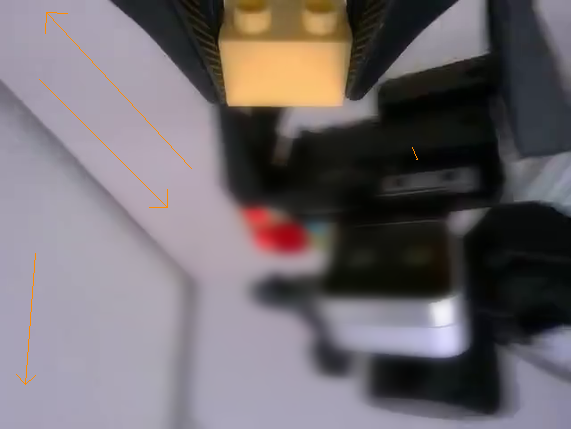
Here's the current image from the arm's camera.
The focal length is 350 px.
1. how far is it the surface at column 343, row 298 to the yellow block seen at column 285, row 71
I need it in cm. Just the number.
6.8
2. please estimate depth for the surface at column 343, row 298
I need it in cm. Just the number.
10.8
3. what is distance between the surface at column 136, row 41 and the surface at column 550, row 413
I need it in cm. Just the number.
86.1
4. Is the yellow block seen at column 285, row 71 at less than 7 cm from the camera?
no
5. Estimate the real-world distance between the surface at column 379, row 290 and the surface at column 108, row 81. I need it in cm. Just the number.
40.4
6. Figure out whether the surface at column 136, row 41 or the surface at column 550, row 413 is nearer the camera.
surface at column 136, row 41
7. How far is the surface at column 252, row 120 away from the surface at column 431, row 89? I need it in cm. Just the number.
8.3
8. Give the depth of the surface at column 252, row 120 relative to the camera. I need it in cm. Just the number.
16.3
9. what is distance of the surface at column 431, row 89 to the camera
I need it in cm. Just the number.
15.8
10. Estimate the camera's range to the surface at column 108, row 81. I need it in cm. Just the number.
39.3
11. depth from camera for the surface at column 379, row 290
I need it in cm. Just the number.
10.6
